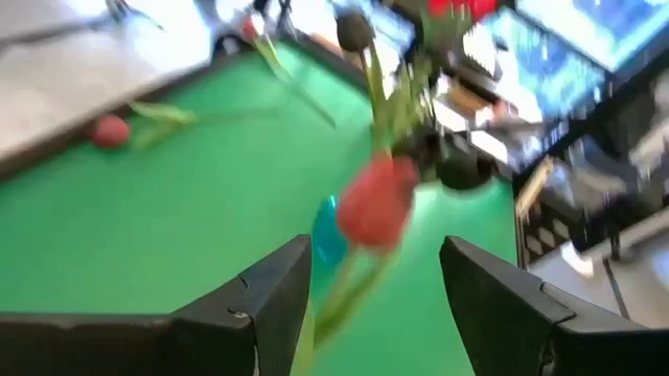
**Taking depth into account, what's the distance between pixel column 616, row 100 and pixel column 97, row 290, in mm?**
929 mm

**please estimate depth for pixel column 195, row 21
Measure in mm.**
2238 mm

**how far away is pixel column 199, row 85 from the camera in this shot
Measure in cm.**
60.8 cm

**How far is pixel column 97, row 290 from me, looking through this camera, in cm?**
34.5 cm

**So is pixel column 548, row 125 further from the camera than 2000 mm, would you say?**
no

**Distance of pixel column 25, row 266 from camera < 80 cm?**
yes

